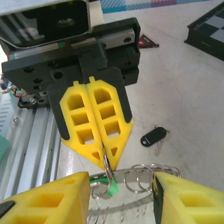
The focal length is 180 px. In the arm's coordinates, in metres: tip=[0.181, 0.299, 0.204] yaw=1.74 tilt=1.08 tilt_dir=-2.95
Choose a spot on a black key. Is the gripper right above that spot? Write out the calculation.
Black key: pixel (154, 137)
Spot straight below the gripper: (128, 220)
Offset right in the image ~ 0.049 m
Offset up in the image ~ 0.125 m
Image right, in the arm's axes = (cos(yaw), sin(yaw)) = (cos(1.74), sin(1.74)) = (-0.168, 0.986)
Image up, in the arm's axes = (-sin(yaw), cos(yaw)) = (-0.986, -0.168)
Move = offset right * image right + offset up * image up = 0.049 * (-0.168, 0.986) + 0.125 * (-0.986, -0.168) = (-0.131, 0.027) m
Goal = tip + move = (0.181, 0.299) + (-0.131, 0.027) = (0.050, 0.326) m
Length of the move = sqrt((-0.131)**2 + 0.027**2) = 0.134 m
Lined up (within 0.02 m)? 0.134 >= 0.02, so no
